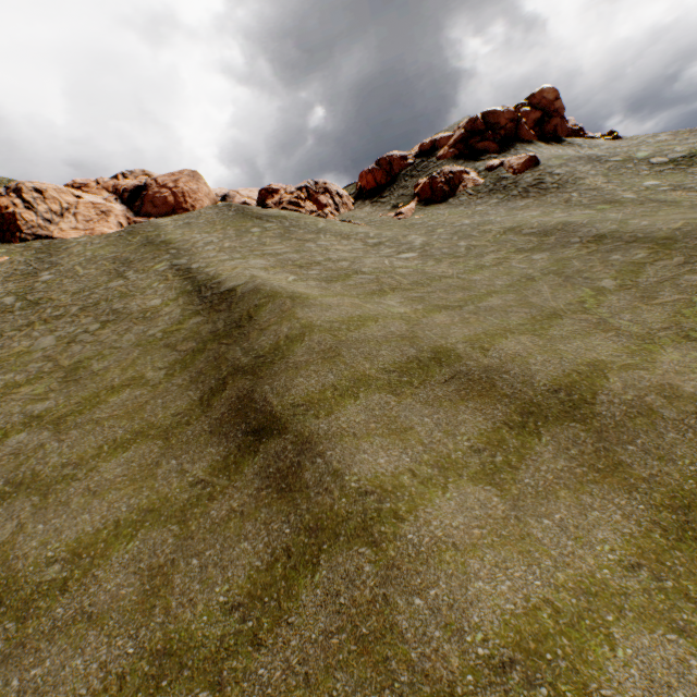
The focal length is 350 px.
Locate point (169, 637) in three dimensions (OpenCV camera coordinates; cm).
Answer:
(-301, 486, 586)

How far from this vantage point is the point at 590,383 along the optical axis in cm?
952

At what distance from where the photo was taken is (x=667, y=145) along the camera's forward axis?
3734 centimetres

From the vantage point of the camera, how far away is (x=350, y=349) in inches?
451

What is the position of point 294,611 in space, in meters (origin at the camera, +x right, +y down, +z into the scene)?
(-0.89, 4.35, 5.76)

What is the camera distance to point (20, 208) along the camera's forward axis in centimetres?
3400

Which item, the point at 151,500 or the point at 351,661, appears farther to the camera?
the point at 151,500

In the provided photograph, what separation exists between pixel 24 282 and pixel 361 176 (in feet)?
139

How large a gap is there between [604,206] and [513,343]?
68.7ft

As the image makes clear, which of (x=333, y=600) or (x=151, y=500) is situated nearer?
(x=333, y=600)

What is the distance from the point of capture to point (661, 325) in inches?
473

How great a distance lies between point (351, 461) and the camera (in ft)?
25.5

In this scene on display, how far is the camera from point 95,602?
6.57m

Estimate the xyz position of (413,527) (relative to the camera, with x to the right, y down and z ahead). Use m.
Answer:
(1.19, 3.30, 6.42)

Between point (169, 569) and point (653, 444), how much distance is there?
1062 cm

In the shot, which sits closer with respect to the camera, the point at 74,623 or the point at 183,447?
the point at 74,623

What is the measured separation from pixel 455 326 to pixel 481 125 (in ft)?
133

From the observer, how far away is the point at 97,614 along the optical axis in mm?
6387

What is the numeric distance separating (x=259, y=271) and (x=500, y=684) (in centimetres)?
1860

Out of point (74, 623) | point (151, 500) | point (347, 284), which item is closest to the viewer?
point (74, 623)

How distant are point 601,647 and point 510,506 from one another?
7.97ft

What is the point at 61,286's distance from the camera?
2242 centimetres

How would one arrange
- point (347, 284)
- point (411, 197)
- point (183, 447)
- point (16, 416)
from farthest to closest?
point (411, 197) → point (347, 284) → point (16, 416) → point (183, 447)
